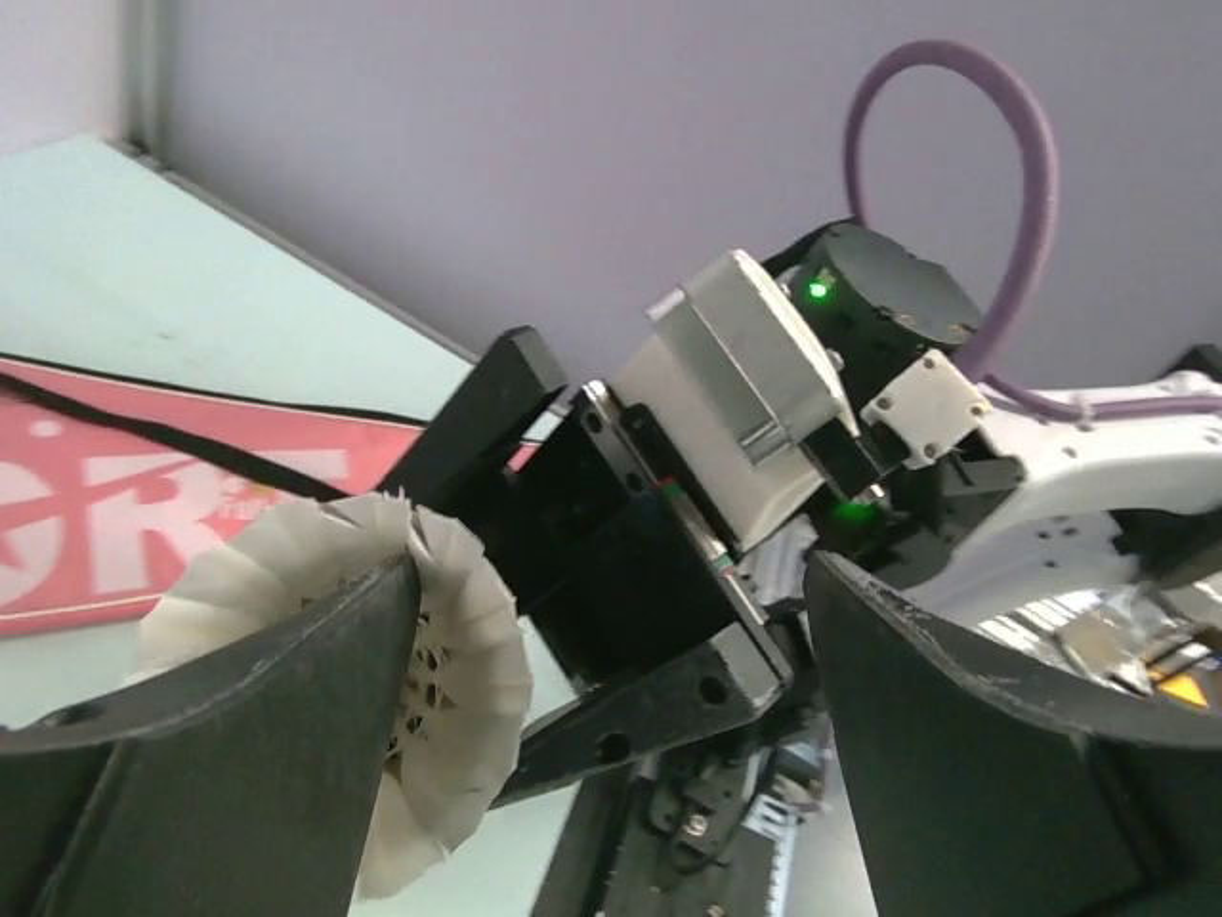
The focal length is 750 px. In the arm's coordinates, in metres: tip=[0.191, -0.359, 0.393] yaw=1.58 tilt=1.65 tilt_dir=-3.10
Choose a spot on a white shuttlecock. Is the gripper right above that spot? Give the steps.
White shuttlecock: at (449, 669)
Going straight down, the gripper lands: below the image
Offset right in the image ≈ -0.022 m
Offset up in the image ≈ -0.018 m (as if seen from straight overhead; perspective puts the point's pixel above the landing spot)
Image right, in the arm's axes = (cos(yaw), sin(yaw)) = (cos(1.58), sin(1.58)) = (-0.009, 1.000)
Image up, in the arm's axes = (-sin(yaw), cos(yaw)) = (-1.000, -0.009)
Move = offset right × image right + offset up × image up = -0.022 × (-0.009, 1.000) + (-0.018) × (-1.000, -0.009) = (0.018, -0.022) m
New position = tip + move = (0.191, -0.359) + (0.018, -0.022) = (0.209, -0.381) m
Distance to move = √(0.018² + (-0.022)²) = 0.028 m
Lined up (within 0.02 m)? 0.028 ≥ 0.02, so no
